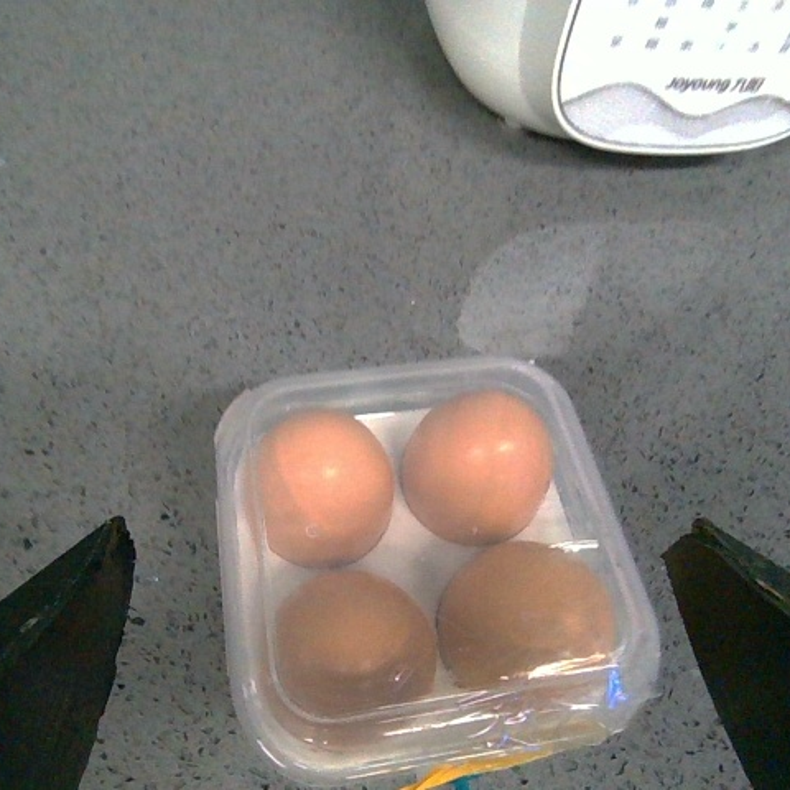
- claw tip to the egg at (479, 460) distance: 3 inches
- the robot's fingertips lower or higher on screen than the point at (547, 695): higher
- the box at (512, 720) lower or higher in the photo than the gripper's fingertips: lower
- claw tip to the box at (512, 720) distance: 3 inches
